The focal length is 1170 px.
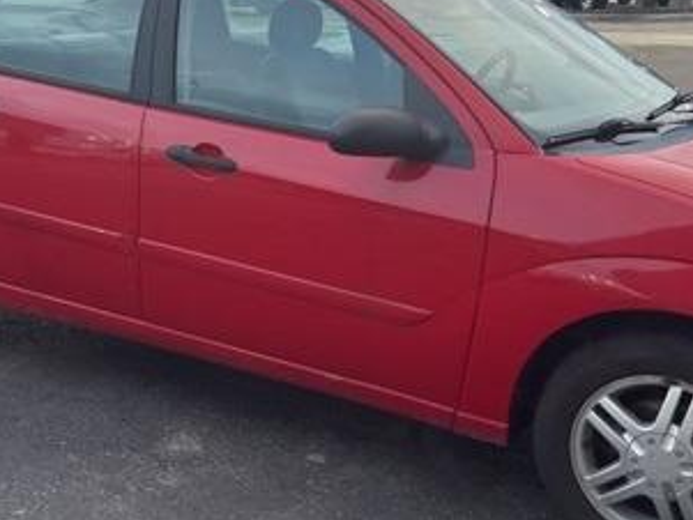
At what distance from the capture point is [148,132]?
3742 millimetres

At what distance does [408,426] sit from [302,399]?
418 millimetres

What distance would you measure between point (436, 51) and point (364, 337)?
2.83ft

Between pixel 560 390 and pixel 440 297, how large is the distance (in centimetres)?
41

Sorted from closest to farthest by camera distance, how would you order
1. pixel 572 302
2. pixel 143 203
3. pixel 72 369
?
pixel 572 302
pixel 143 203
pixel 72 369

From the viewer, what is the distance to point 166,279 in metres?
3.80

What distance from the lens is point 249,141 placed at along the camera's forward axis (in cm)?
357

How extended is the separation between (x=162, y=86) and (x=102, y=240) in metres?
0.56

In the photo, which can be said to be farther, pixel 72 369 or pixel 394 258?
pixel 72 369

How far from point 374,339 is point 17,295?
153cm

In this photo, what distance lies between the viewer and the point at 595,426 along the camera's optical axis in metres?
3.17

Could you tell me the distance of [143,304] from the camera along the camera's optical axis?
3906mm

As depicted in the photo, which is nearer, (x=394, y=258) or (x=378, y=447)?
(x=394, y=258)

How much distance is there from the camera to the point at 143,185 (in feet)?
12.3

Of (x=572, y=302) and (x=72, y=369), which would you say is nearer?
(x=572, y=302)

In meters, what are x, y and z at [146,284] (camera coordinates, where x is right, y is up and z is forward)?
(-0.66, -0.08, 3.86)

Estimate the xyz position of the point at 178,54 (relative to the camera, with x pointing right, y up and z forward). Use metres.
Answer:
(-0.55, 0.67, 3.79)

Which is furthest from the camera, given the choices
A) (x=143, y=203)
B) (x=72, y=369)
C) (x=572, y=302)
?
(x=72, y=369)

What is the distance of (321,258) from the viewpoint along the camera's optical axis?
3.44 meters

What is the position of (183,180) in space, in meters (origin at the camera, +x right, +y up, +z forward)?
(-0.52, 0.25, 3.67)

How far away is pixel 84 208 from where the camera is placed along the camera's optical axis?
3917 mm

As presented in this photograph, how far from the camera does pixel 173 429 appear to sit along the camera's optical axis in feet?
13.1

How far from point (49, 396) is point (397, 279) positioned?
1.58 meters
